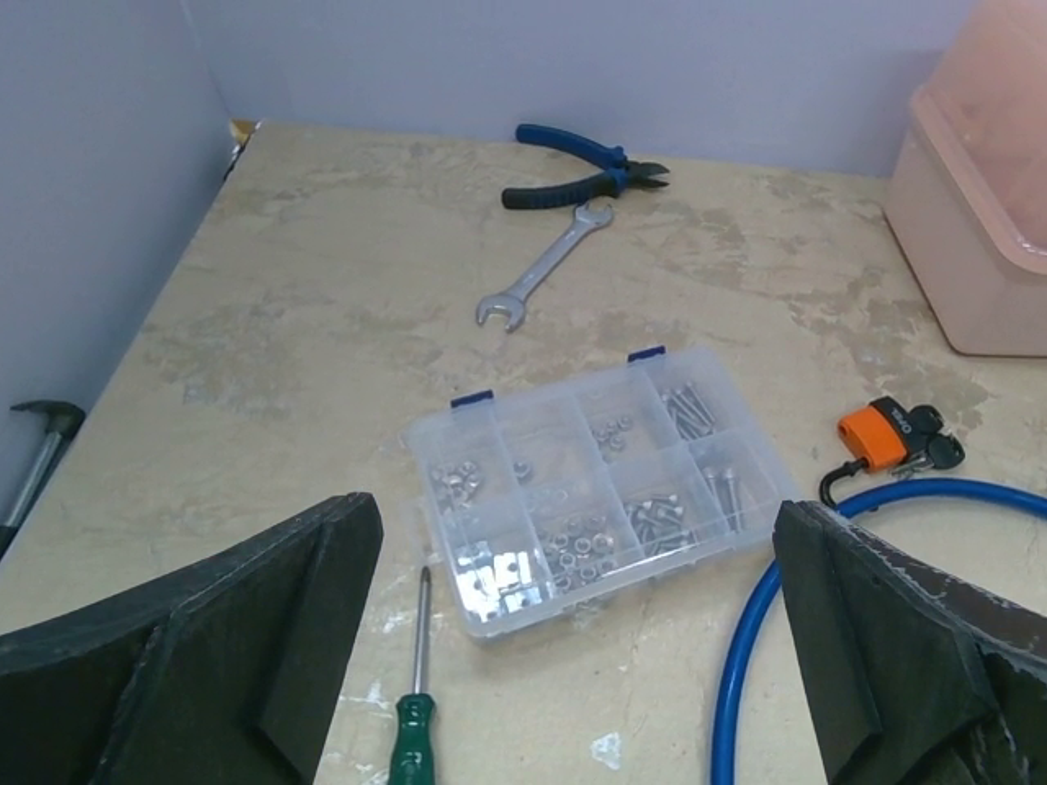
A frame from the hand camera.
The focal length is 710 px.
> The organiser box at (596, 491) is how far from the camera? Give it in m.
approx. 0.399 m
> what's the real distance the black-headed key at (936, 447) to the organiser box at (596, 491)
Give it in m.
approx. 0.239 m
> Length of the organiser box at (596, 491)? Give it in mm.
approx. 207 mm
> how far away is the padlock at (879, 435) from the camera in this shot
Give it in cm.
approx. 46.6 cm
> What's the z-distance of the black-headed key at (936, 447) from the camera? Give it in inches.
approx. 18.5 in
